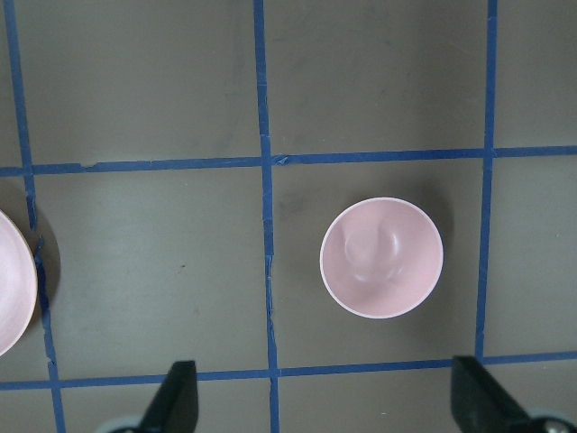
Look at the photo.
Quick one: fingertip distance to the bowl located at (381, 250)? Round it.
30 cm in a straight line.
